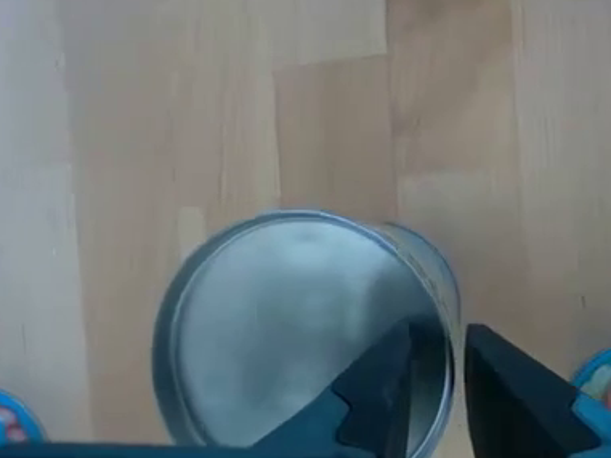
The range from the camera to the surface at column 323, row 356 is 11.4 centimeters.
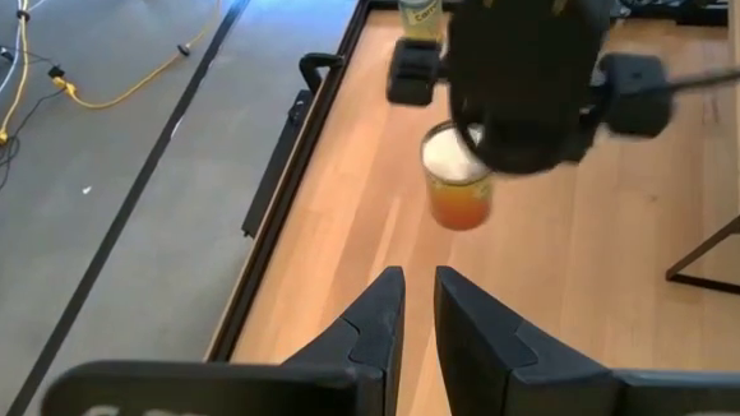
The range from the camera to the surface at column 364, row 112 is 66.3 centimeters.
